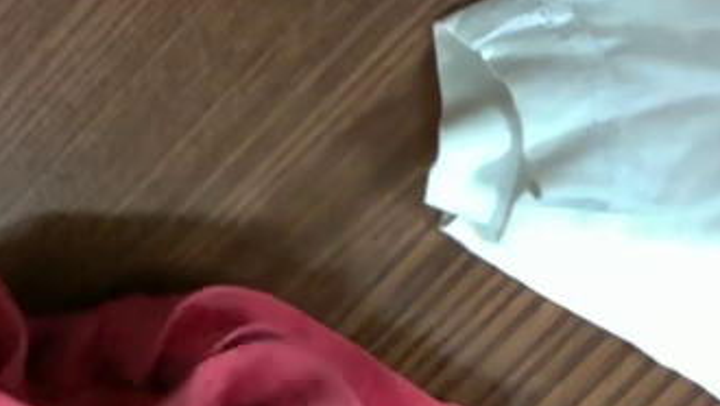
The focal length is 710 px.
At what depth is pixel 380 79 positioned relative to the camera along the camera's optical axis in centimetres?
15.5

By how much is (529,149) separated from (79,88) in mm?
96

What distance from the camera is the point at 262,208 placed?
0.526 ft

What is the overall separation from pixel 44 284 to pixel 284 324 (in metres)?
0.056

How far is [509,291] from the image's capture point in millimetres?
168

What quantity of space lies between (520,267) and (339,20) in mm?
69

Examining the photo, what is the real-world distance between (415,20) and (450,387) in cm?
8.7

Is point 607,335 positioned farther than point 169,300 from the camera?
Yes

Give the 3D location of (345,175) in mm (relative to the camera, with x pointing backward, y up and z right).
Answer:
(-160, 6, -3)

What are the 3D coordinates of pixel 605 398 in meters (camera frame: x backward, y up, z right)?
(-0.175, -0.049, 0.062)

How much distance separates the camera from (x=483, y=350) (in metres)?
0.171

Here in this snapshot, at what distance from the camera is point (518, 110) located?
140 millimetres

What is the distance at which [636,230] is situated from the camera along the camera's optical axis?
0.149 m

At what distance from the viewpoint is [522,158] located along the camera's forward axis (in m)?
0.141

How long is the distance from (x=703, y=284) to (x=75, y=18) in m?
0.151

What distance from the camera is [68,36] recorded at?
0.150 metres

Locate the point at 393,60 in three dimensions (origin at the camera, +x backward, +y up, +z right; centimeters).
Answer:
(-15.5, 3.1, 0.7)

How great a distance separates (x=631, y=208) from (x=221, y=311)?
0.088 m

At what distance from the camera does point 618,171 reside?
0.142 m

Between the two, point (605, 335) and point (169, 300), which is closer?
point (169, 300)

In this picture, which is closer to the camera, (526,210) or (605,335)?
(526,210)
